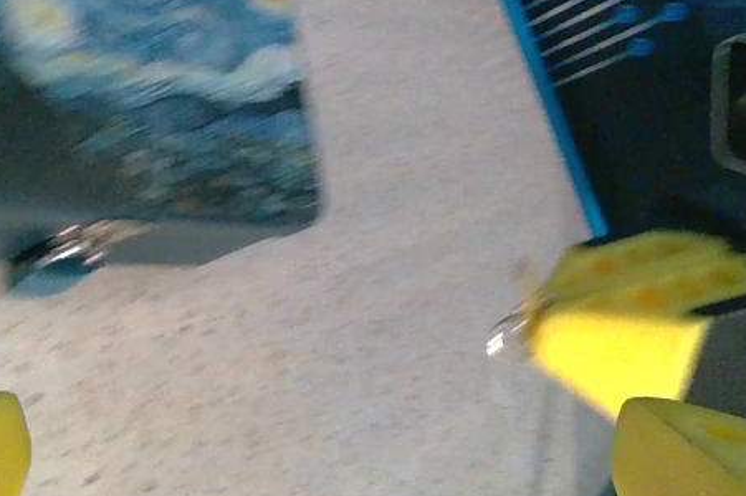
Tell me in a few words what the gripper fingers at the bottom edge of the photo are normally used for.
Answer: Grasping and holding objects
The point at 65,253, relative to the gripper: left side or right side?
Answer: Left
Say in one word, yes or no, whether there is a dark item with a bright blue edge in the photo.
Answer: Yes
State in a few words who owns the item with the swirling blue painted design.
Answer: Can't tell from the photo
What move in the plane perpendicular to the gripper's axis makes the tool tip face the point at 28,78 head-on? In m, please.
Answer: 0.085 meters to the left, 0.018 meters up
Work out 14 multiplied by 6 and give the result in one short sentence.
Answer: 14 multiplied by 6 is 84.
